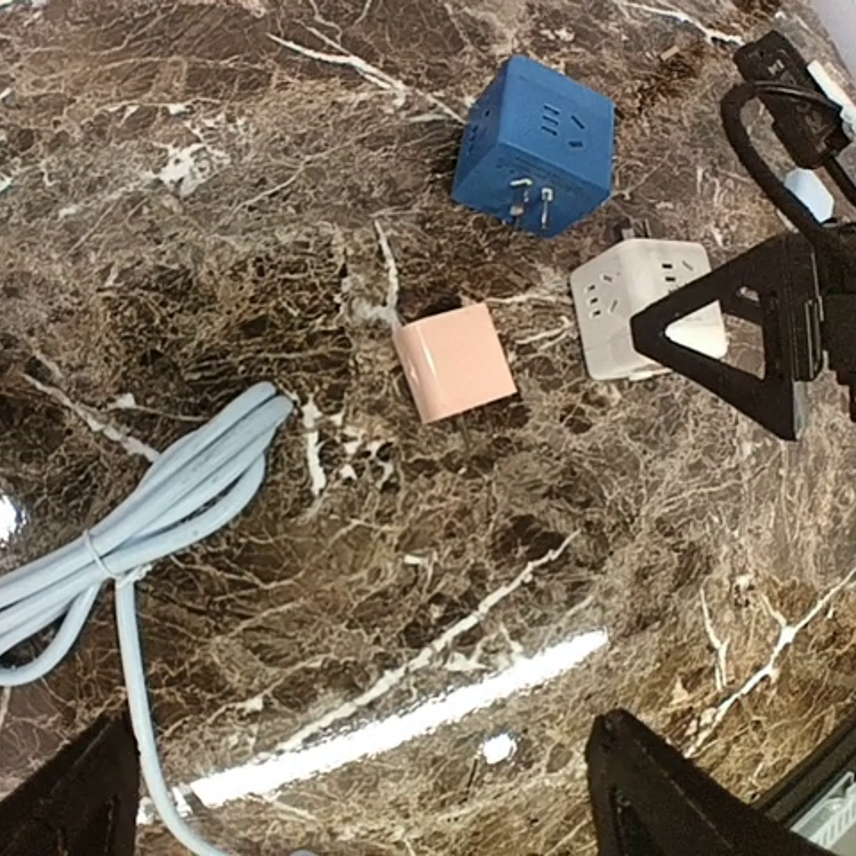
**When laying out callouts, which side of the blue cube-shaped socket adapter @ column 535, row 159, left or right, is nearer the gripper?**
left

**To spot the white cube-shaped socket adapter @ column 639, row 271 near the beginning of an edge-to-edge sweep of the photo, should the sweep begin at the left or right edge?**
right

